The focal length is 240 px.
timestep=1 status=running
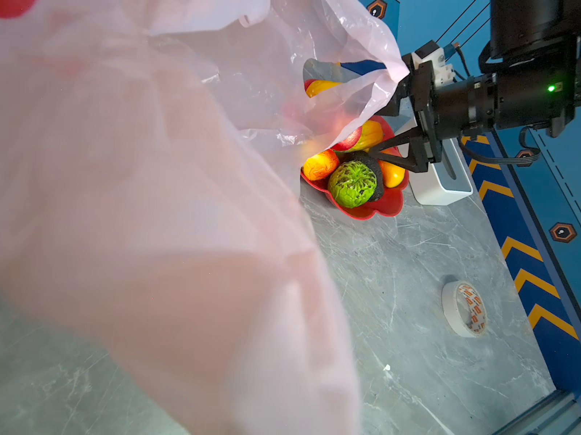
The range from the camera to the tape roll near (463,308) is 46 centimetres.
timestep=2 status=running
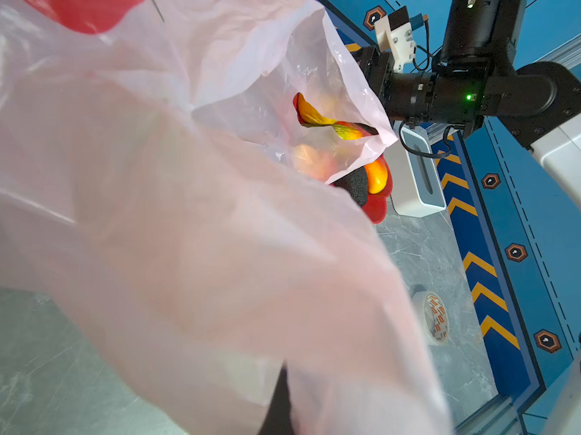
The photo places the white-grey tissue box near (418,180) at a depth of 51 centimetres.
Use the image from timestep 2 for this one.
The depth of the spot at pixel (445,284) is 57 centimetres.
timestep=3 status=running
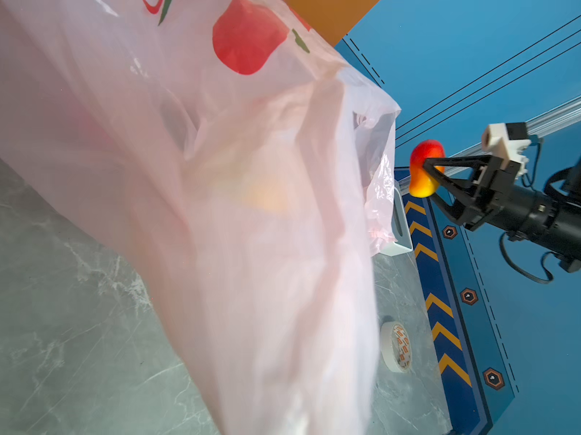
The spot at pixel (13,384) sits 19 centimetres from the camera.
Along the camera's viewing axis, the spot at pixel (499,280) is 68 centimetres out.
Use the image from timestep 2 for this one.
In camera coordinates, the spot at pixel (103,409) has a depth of 20 centimetres.
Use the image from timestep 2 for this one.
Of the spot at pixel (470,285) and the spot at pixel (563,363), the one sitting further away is the spot at pixel (470,285).
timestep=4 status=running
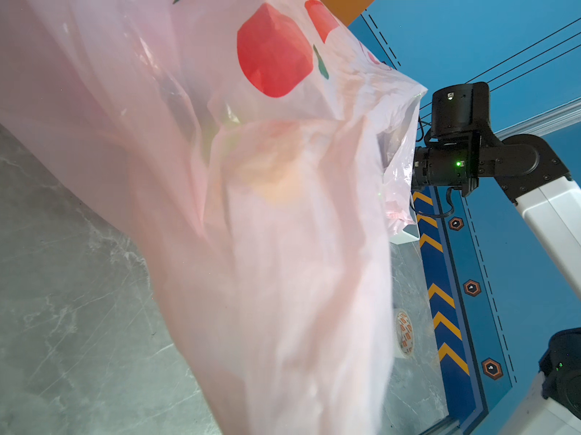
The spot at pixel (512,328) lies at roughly 63 centimetres from the camera.
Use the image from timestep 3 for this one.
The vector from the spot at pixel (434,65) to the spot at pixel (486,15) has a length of 12 centimetres.
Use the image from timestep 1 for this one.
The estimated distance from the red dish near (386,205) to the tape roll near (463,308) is 26 centimetres.
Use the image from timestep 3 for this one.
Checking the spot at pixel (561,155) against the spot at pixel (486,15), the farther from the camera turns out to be the spot at pixel (561,155).
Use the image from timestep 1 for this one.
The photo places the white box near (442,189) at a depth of 47 centimetres.
